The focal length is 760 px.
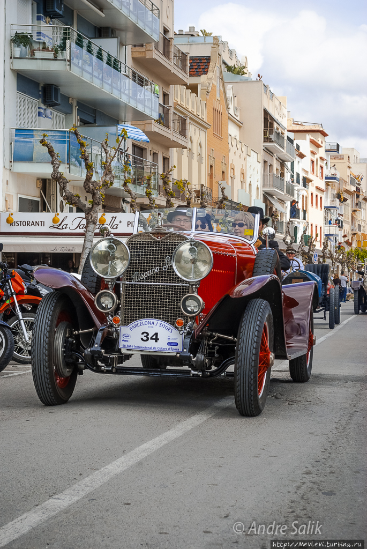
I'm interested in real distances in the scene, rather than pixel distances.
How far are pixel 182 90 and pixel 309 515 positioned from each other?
41.4 metres

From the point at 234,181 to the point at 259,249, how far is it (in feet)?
155

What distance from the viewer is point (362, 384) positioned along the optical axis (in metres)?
8.60

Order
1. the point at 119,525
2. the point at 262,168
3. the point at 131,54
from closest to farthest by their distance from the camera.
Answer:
the point at 119,525 < the point at 131,54 < the point at 262,168

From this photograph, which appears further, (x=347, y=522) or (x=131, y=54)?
(x=131, y=54)

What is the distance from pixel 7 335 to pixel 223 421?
353 centimetres

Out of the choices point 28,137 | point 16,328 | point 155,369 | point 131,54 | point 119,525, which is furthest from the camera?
point 131,54

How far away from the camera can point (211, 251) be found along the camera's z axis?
22.8ft

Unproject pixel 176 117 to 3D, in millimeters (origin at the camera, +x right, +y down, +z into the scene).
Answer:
(-371, -8382, 40312)

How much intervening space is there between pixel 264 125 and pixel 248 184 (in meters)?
6.74

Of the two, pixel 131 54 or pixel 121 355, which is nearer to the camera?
pixel 121 355

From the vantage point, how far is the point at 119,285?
22.6 ft

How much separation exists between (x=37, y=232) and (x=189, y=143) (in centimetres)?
1919

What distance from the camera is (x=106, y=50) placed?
31391mm

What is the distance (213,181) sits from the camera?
4912cm

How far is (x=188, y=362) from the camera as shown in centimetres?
641

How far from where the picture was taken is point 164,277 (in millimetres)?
6691

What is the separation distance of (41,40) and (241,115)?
3732 cm

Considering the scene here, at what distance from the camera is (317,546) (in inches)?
137

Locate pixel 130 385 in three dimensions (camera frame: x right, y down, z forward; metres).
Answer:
(-0.58, 1.21, 8.30)

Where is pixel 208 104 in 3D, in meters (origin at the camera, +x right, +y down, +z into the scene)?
(1.56, -10.71, 47.75)

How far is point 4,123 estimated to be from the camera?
986 inches

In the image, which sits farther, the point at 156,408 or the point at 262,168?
the point at 262,168
